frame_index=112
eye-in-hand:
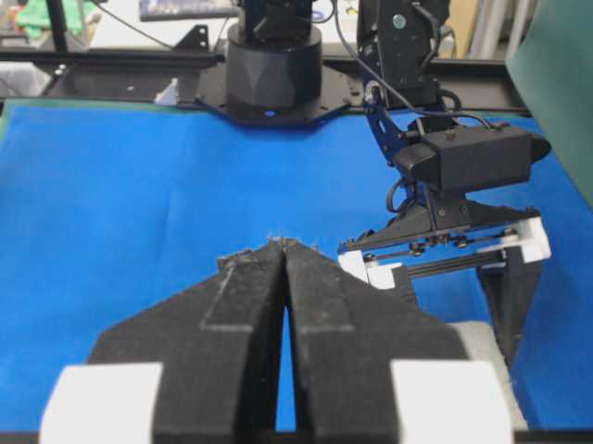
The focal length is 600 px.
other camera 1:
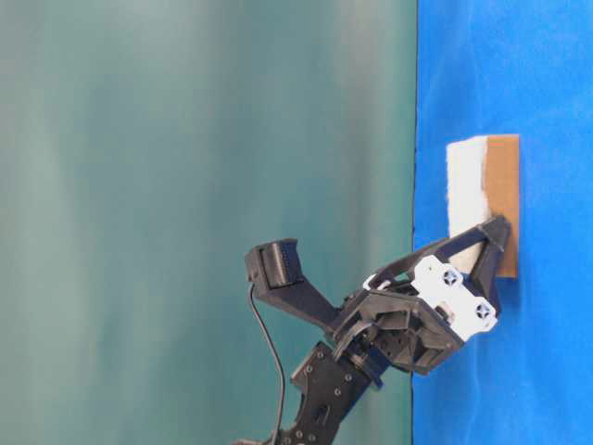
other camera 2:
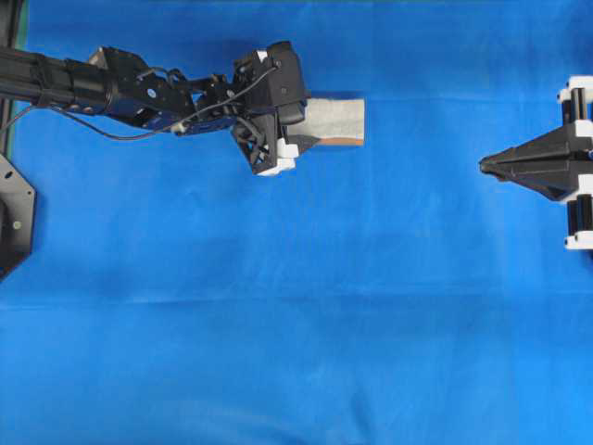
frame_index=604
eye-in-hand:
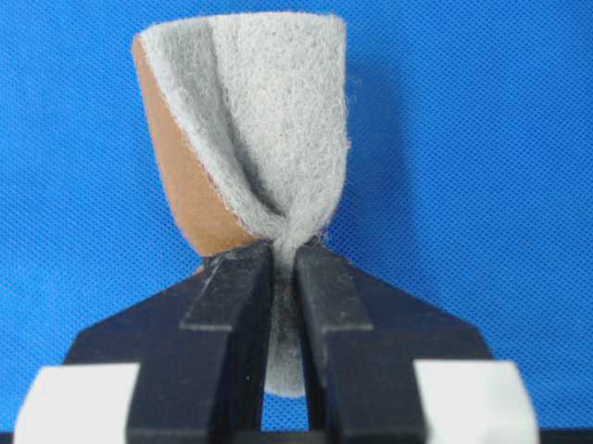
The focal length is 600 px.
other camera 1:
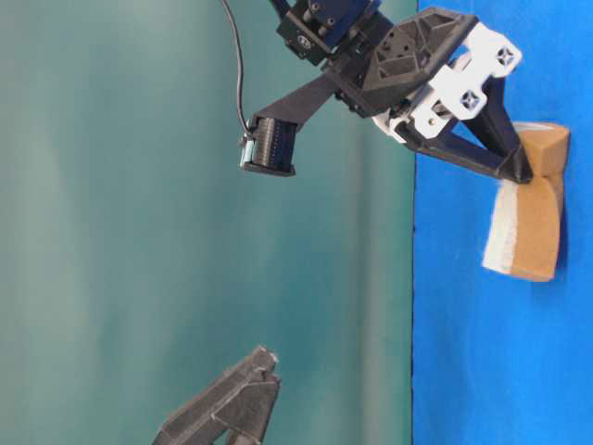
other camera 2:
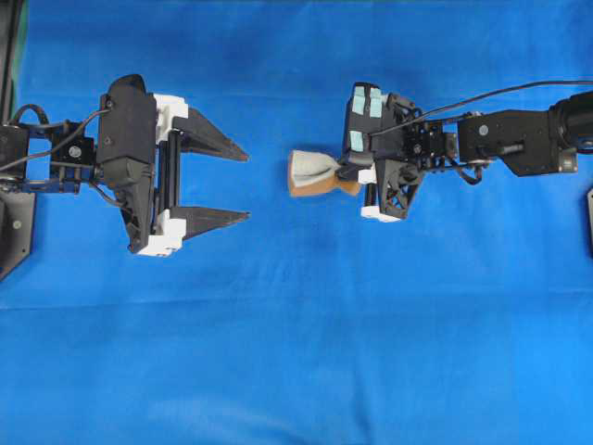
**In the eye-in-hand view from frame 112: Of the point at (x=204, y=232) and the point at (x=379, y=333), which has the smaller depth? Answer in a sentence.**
It's the point at (x=379, y=333).

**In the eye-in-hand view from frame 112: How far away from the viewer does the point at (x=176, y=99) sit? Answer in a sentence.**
It's 78.8 cm away.

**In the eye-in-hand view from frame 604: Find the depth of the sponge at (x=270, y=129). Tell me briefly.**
Looks like 15.8 cm.

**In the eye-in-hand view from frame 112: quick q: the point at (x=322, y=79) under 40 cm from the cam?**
Nope

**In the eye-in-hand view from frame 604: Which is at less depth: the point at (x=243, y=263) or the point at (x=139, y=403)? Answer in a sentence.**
The point at (x=139, y=403) is the nearer one.

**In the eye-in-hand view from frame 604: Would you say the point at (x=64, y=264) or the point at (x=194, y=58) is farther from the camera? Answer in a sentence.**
I think the point at (x=64, y=264).

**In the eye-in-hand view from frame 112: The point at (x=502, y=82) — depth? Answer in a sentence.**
Its depth is about 89.4 cm.

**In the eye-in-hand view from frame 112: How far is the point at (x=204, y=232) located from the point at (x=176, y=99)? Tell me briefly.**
27.9 cm or so.

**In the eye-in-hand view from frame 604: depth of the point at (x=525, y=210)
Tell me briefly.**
18.9 cm from the camera.

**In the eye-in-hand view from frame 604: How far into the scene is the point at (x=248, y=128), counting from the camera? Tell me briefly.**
Maybe 15.8 cm.

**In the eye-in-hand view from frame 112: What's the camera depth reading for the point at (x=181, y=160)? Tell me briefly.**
68.1 cm.

